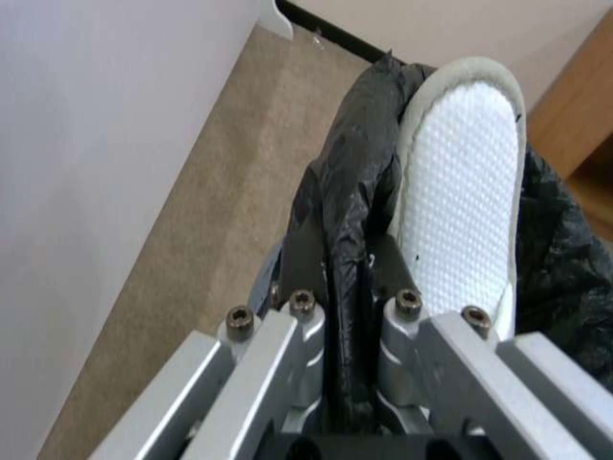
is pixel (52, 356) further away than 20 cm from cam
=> Yep
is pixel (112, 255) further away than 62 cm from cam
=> Nope
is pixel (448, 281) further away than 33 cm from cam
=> Nope
